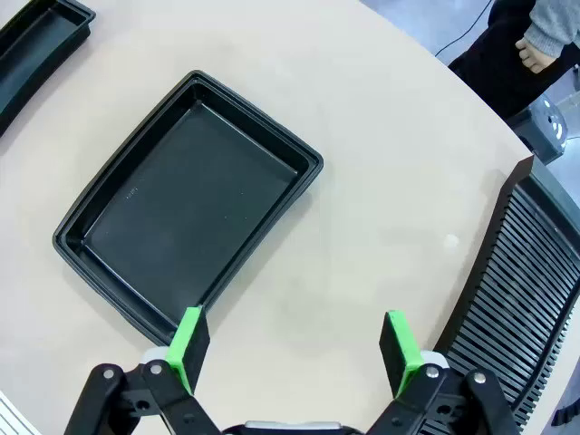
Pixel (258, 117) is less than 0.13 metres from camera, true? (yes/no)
No.

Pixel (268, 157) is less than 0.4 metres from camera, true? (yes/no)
Yes.

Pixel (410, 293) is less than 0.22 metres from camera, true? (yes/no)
No.

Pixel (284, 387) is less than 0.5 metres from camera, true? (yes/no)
Yes.

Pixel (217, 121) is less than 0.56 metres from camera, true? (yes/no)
Yes.

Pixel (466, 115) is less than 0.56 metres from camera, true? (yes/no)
Yes.

